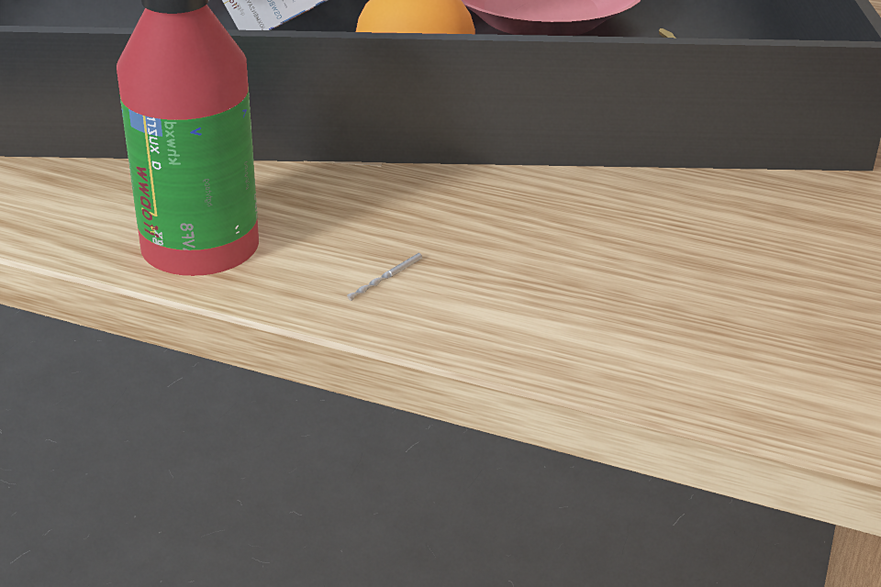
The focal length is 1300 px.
Question: camera to pixel x=432, y=520 longer than camera to pixel x=317, y=160? True or false?
Answer: true

Question: i need the depth for pixel x=347, y=85
Answer: 0.703m, roughly.

Question: Judging from the image, how far is pixel x=545, y=217 from pixel x=193, y=223?
Answer: Somewhere around 0.186m.

Question: What is the distance between pixel x=347, y=85 and pixel x=317, y=160, measured point to point?
Answer: The distance is about 0.050m.

Question: Tell me how much more distant pixel x=85, y=131 is than pixel x=193, y=223.
Answer: Approximately 0.102m.

Question: Estimate the camera's range to pixel x=545, y=217.
Answer: About 0.685m.

Question: What's the depth to pixel x=434, y=84?
Answer: The camera is 0.702m from pixel x=434, y=84.

